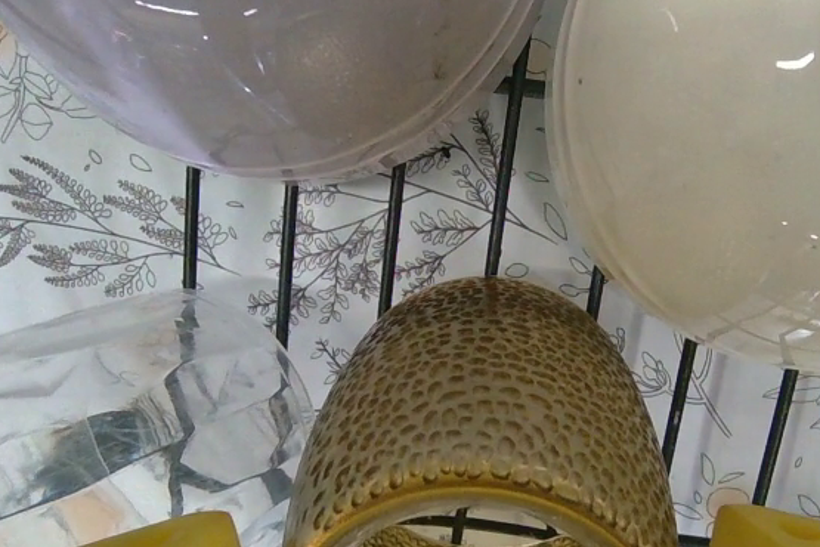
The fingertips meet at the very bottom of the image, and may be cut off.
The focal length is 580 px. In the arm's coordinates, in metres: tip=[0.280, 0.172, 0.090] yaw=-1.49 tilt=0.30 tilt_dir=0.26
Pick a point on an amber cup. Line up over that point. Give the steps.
Amber cup: pixel (479, 435)
Where the gripper would land: (485, 400)
Error right in the picture ≈ 0.002 m
Error up in the picture ≈ 0.024 m (measured in the arm's xy plane; from this camera angle, the point appears below the landing spot)
Picture right, in the arm's axes = (cos(yaw), sin(yaw)) = (cos(-1.49), sin(-1.49)) = (0.081, -0.997)
Picture up, in the arm's axes = (-sin(yaw), cos(yaw)) = (0.997, 0.081)
Move = error right × picture right + error up × picture up = 0.002 × (0.081, -0.997) + 0.024 × (0.997, 0.081) = (0.024, 0.000) m
Goal = tip + move = (0.280, 0.172) + (0.024, 0.000) = (0.304, 0.172) m
Distance to move = √(0.024² + 0.000²) = 0.024 m
Lined up before the move (within 0.02 m)? 0.024 ≥ 0.02, so no
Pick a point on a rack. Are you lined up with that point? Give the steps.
Rack: pixel (501, 184)
Where the gripper would land: (485, 400)
Error right in the picture ≈ 0.005 m
Error up in the picture ≈ 0.060 m
Picture right, in the arm's axes = (cos(yaw), sin(yaw)) = (cos(-1.49), sin(-1.49)) = (0.081, -0.997)
Picture up, in the arm's axes = (-sin(yaw), cos(yaw)) = (0.997, 0.081)
Move = error right × picture right + error up × picture up = 0.005 × (0.081, -0.997) + 0.060 × (0.997, 0.081) = (0.060, 0.000) m
Goal = tip + move = (0.280, 0.172) + (0.060, 0.000) = (0.340, 0.172) m
Distance to move = √(0.060² + 0.000²) = 0.060 m
Lined up (within 0.02 m)? 0.060 ≥ 0.02, so no
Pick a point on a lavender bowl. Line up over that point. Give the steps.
Lavender bowl: pixel (287, 52)
Where the gripper would land: (485, 400)
Error right in the picture ≈ -0.027 m
Error up in the picture ≈ 0.075 m
Picture right, in the arm's axes = (cos(yaw), sin(yaw)) = (cos(-1.49), sin(-1.49)) = (0.081, -0.997)
Picture up, in the arm's axes = (-sin(yaw), cos(yaw)) = (0.997, 0.081)
Move = error right × picture right + error up × picture up = -0.027 × (0.081, -0.997) + 0.075 × (0.997, 0.081) = (0.073, 0.033) m
Goal = tip + move = (0.280, 0.172) + (0.073, 0.033) = (0.353, 0.205) m
Distance to move = √(0.073² + 0.033²) = 0.080 m
Lined up before the move (within 0.02 m)? 0.080 ≥ 0.02, so no
